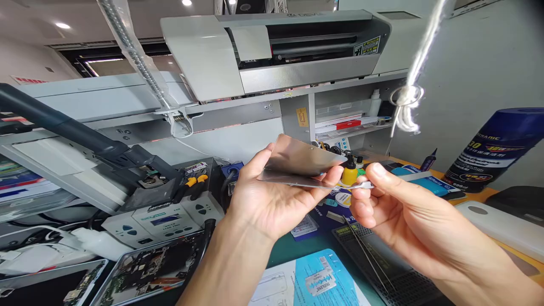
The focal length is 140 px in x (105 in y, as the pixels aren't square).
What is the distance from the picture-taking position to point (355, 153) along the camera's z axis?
0.558 m

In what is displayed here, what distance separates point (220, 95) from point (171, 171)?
0.858 ft

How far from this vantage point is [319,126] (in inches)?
14.19

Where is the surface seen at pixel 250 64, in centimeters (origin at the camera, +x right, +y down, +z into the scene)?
(-3.8, -23.4, 27.1)

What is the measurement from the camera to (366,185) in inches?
4.97

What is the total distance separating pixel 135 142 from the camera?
40.8 cm

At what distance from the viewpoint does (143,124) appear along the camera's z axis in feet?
1.284

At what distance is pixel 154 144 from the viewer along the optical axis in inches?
18.61

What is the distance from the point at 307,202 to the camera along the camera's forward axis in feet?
0.492

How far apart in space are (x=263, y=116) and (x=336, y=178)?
406 millimetres

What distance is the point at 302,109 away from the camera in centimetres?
35.1

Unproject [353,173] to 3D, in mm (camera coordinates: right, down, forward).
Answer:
(232, 76, 377)

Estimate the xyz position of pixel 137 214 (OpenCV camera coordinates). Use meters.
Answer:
(-0.254, 0.157, 0.261)

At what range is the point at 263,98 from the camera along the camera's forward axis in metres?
0.279
